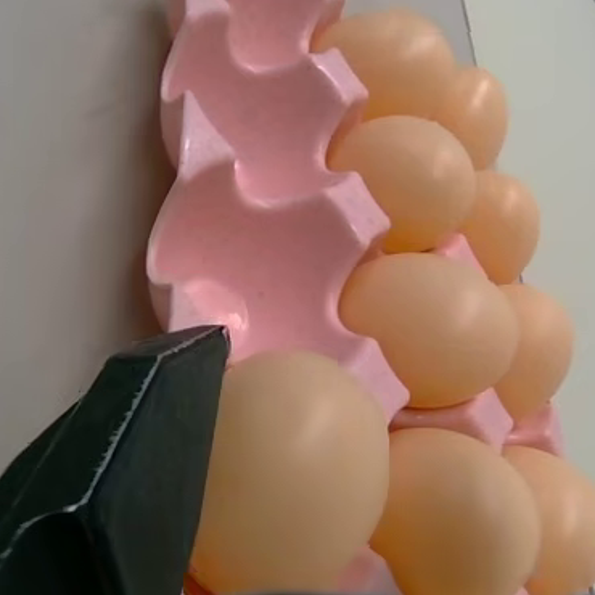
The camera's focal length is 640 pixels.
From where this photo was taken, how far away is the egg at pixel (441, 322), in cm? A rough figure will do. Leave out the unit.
14
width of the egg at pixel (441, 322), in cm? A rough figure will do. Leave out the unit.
4
